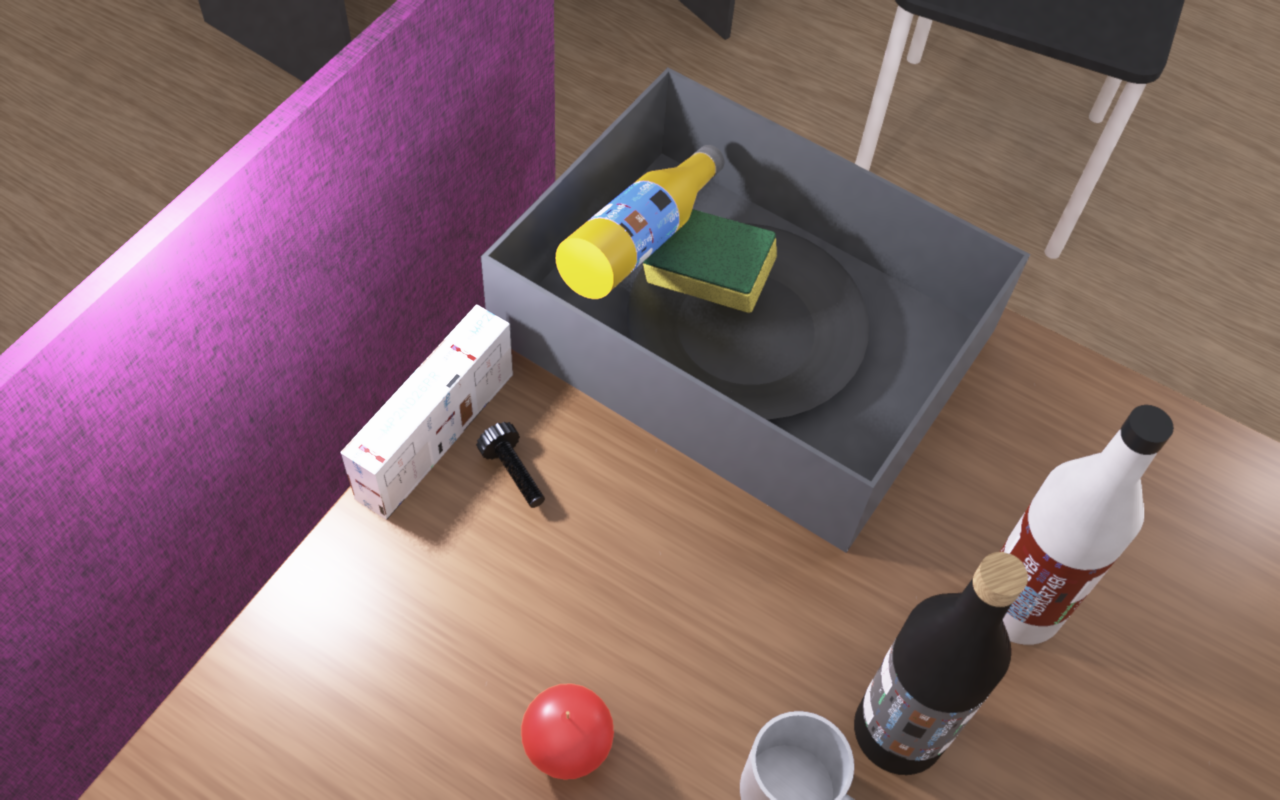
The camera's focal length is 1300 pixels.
Q: Which one's nearer, the bottle seen at column 1081, row 525 or the bolt seen at column 503, row 449?
A: The bottle.
Q: Looking at this photo, what's the depth of the spot at pixel column 635, row 43?
A: 2.64 m.
Q: how far away is the plate seen at column 768, row 342 from the camera in this shot
A: 1.26 m.
Q: Need to know the nearer one: the sponge seen at column 715, row 260 or the spot at pixel column 835, row 148.
A: The sponge seen at column 715, row 260.
Q: At what distance from the camera does the spot at pixel column 822, row 314 appear?
A: 1.28 m.
Q: Is the spot at pixel column 827, row 145 at a shallower depth than the spot at pixel column 386, row 524?
A: No.
